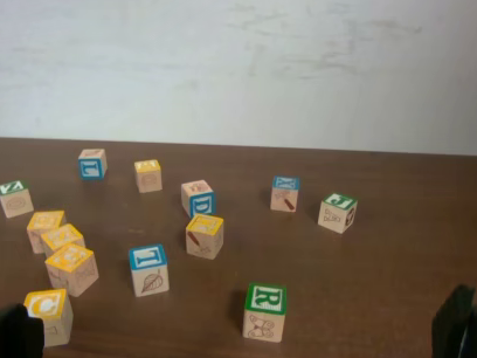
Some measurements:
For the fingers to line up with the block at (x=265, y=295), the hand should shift 3.7 centimetres right.
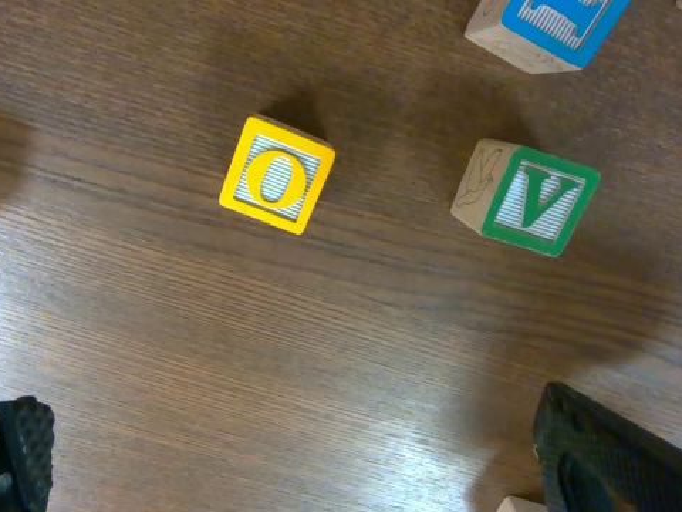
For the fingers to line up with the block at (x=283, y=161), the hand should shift 0.2 centimetres right.
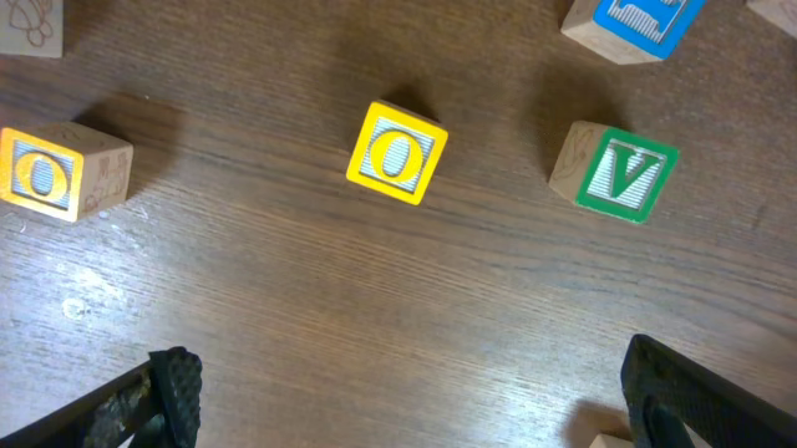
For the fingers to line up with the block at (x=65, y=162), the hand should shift 12.7 centimetres left.
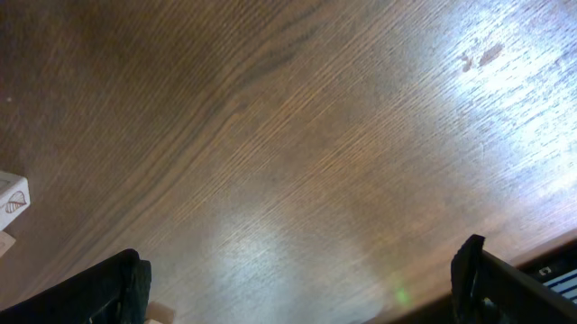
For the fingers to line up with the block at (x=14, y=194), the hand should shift 20.1 centimetres left.
